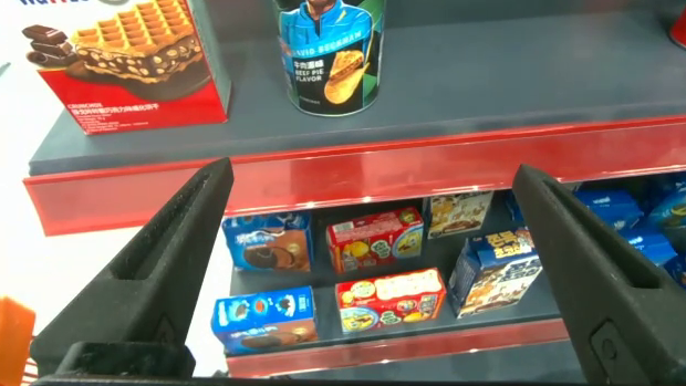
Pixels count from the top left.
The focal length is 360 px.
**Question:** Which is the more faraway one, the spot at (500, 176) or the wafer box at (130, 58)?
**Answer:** the spot at (500, 176)

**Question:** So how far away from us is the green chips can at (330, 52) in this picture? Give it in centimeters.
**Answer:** about 20.3 cm

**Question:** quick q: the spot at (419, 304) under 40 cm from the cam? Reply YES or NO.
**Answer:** NO

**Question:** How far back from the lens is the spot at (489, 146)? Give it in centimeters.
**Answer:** about 22.9 cm

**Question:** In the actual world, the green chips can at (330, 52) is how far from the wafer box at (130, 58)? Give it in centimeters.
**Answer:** about 10.9 cm

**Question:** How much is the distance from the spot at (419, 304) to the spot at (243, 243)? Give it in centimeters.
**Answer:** about 27.0 cm

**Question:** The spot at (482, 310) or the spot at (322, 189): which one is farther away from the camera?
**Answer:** the spot at (482, 310)

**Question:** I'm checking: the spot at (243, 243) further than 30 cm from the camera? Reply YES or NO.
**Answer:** YES

